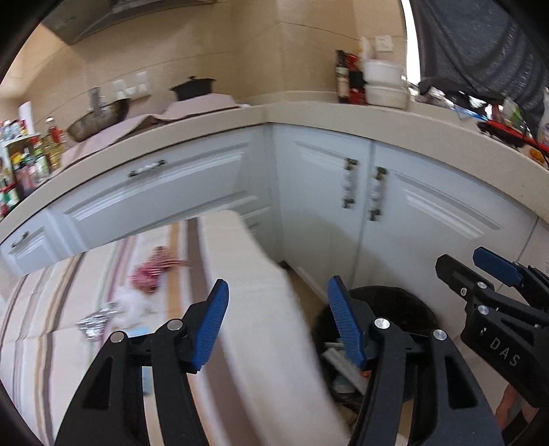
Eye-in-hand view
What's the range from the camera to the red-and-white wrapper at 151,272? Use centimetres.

Estimated at 23.4 cm.

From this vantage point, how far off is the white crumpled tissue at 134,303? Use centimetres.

It's roughly 18.4 cm from the lens.

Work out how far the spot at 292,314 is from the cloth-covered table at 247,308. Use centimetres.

Best guess: 4.8 cm.

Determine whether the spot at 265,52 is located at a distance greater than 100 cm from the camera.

no

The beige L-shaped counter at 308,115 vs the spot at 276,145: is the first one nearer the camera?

yes

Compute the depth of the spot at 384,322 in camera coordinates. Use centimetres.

Somewhere near 7.1 cm.

